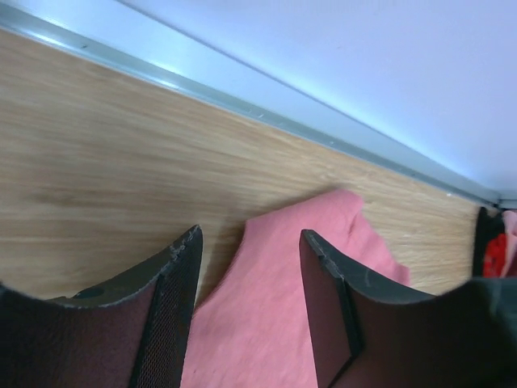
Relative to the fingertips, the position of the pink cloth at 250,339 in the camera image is lower.
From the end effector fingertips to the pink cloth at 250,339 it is 7 centimetres.
